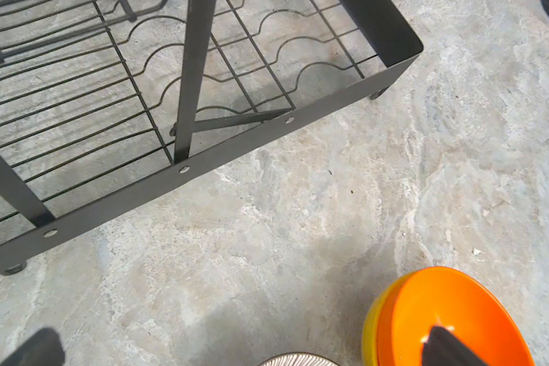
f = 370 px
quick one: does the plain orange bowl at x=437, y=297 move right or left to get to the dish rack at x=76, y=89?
Left
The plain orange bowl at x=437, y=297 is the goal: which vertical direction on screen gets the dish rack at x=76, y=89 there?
Down
